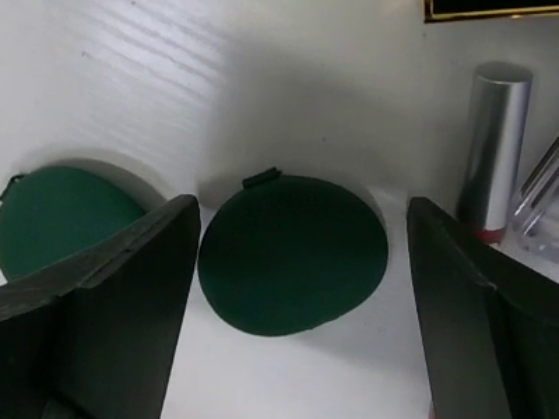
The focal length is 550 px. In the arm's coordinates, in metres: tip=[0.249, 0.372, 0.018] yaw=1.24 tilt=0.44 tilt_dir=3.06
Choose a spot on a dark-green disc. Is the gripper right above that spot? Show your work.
Dark-green disc: pixel (292, 254)
Going straight down, the gripper lands at: (301, 208)
Offset right in the picture ≈ -0.001 m
Offset up in the picture ≈ -0.010 m
Picture right, in the arm's axes = (cos(yaw), sin(yaw)) = (cos(1.24), sin(1.24)) = (0.325, 0.946)
Picture up, in the arm's axes = (-sin(yaw), cos(yaw)) = (-0.946, 0.325)
Move = offset right * picture right + offset up * picture up = -0.001 * (0.325, 0.946) + (-0.010) * (-0.946, 0.325) = (0.009, -0.004) m
Target = tip + move = (0.249, 0.372) + (0.009, -0.004) = (0.258, 0.368) m
Length of the move = sqrt(0.009^2 + (-0.004)^2) = 0.010 m
Lined up (within 0.02 m)? 0.010 < 0.02, so yes
